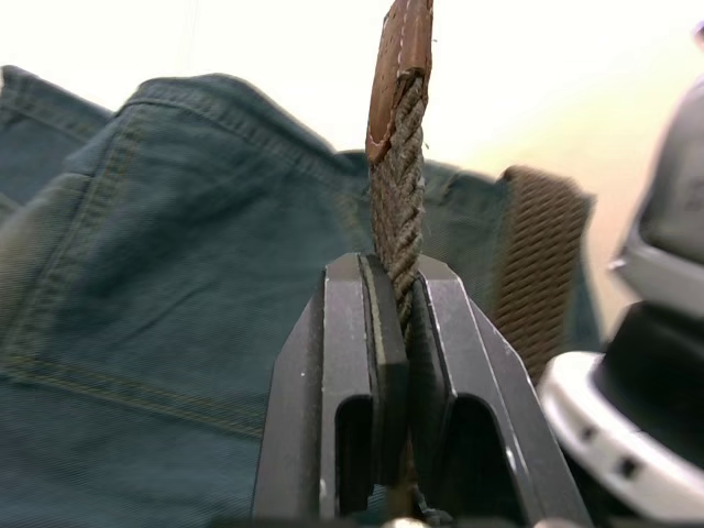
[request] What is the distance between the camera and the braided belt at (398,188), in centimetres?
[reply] The depth is 7.7 cm.
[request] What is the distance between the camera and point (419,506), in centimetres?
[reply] The depth is 7.2 cm.
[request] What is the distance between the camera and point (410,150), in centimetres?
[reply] The depth is 7.6 cm.
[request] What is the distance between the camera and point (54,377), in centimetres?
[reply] The depth is 21.2 cm.
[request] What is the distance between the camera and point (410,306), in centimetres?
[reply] The depth is 7.4 cm.
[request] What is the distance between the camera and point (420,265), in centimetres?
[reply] The depth is 7.9 cm.
